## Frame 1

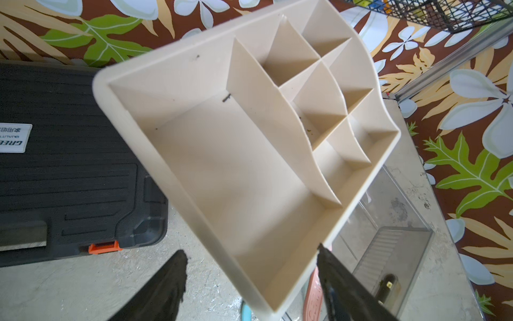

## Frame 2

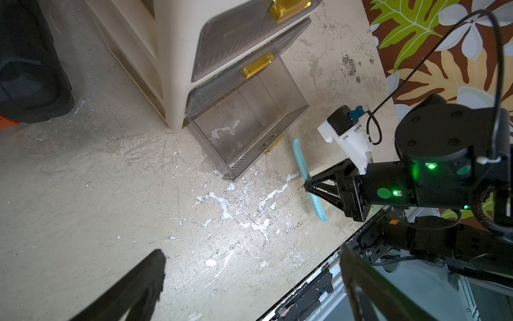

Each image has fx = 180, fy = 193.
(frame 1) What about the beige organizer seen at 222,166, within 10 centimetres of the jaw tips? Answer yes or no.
Yes.

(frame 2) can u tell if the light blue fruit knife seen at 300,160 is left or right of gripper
For the light blue fruit knife seen at 300,160, it's right.

